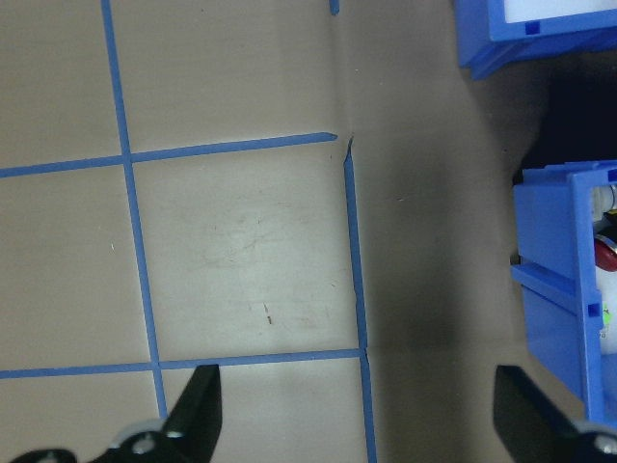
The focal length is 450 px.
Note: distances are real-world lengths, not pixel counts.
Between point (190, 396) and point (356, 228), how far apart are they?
1.211ft

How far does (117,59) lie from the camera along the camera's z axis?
0.481m

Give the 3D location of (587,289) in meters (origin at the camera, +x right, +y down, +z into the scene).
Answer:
(0.205, 0.043, 0.333)

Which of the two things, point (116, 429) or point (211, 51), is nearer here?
point (211, 51)

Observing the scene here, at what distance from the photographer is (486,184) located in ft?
1.515

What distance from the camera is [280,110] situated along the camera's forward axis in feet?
1.547

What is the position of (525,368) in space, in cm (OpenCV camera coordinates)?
(23.0, 14.8, 48.1)

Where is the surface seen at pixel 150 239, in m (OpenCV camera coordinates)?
(-0.181, 0.009, 0.500)

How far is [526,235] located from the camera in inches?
17.20

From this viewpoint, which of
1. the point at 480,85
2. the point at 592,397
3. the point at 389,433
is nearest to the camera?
the point at 592,397

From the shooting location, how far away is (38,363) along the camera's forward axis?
0.530 metres

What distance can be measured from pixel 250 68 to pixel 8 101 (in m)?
0.277

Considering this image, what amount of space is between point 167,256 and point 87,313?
4.72 inches

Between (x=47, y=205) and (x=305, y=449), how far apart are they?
0.404 metres

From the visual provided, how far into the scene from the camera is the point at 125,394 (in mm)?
525

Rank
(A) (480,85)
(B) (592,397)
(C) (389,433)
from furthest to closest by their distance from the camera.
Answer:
(C) (389,433) → (A) (480,85) → (B) (592,397)

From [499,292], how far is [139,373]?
416 mm

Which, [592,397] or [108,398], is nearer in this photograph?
[592,397]

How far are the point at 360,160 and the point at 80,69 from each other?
320mm

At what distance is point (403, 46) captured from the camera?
45.4cm

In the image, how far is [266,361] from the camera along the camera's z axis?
1.657 feet

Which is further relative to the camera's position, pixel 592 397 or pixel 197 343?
pixel 197 343

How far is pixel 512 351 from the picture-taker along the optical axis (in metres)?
0.480
